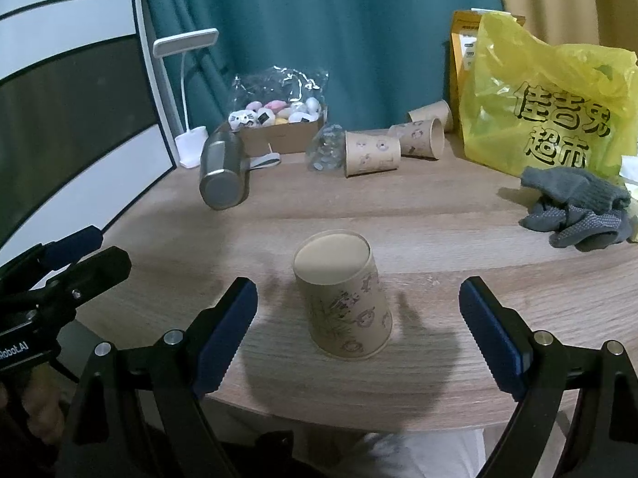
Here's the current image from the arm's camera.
Q: Suppose the yellow plastic bag at <539, 104> gets nudged to the right in the picture; would it end up more centred? Format: JSON
A: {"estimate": "no"}
Q: A person stands across from the camera looking straight at it. To that person, is the paper cup at <350, 319> on the left or right side of the white desk lamp at <190, 143>? Format: JSON
A: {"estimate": "left"}
Q: Which side of the paper cup at <350, 319>, left or right as the camera sees it, would you poke so that it slides closer to the white desk lamp at <190, 143>? Format: JSON
A: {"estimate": "right"}
